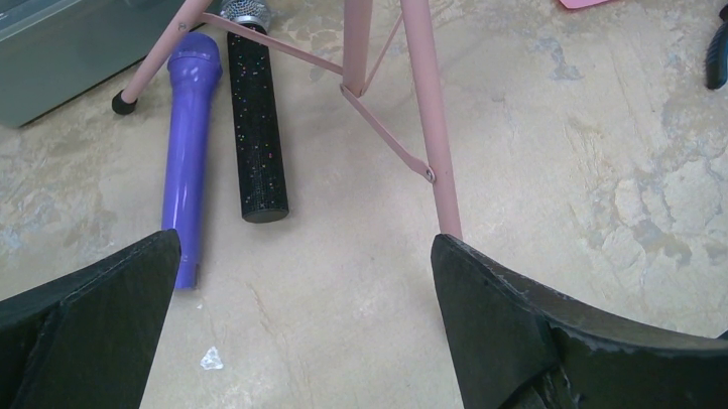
**If the gripper visits the purple microphone located at (194, 66) and then comes home, is the outward part of the trip rightward as seen from the wrist camera?
A: no
B: yes**
A

**Rotate the picture 90 degrees clockwise: which edge, top or bottom, is the black microphone located at (244, 6) now closer to?
A: bottom
B: top**
B

